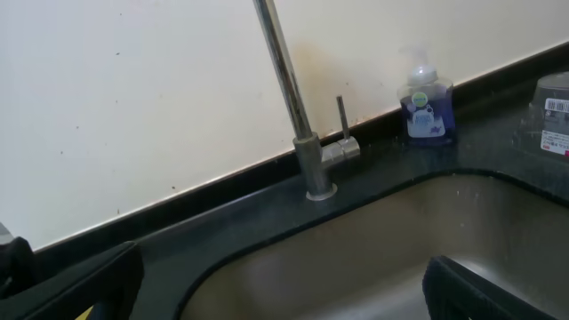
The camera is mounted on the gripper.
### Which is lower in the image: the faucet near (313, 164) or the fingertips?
the fingertips

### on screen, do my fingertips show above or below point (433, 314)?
above

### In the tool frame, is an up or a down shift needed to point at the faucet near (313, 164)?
down

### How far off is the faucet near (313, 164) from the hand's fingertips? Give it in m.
0.329 meters

